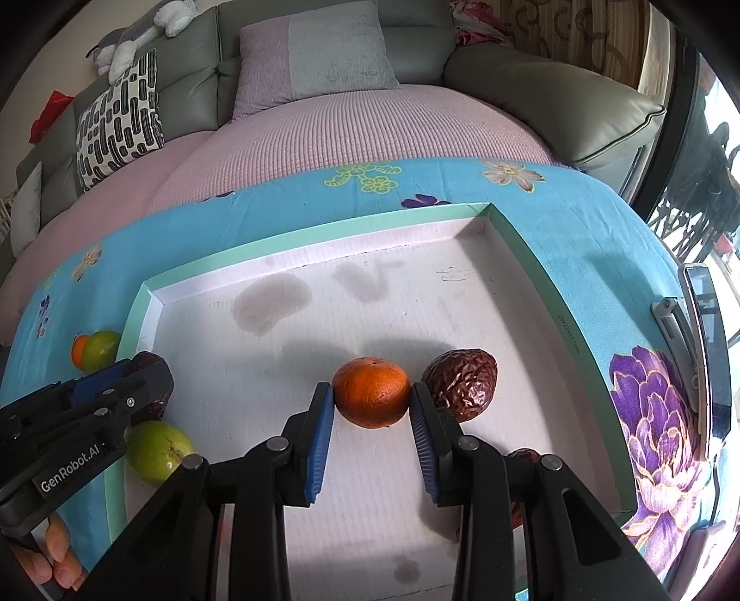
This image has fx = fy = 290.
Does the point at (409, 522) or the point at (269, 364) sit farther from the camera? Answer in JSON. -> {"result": "point at (269, 364)"}
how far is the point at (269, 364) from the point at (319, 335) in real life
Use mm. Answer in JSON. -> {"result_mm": 36}
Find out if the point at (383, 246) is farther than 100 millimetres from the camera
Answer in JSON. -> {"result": true}
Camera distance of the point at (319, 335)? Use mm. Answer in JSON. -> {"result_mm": 175}
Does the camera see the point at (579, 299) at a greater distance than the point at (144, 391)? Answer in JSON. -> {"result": true}
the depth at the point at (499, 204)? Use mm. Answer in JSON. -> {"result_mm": 237}
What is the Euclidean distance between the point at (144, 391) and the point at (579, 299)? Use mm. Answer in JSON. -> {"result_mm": 289}
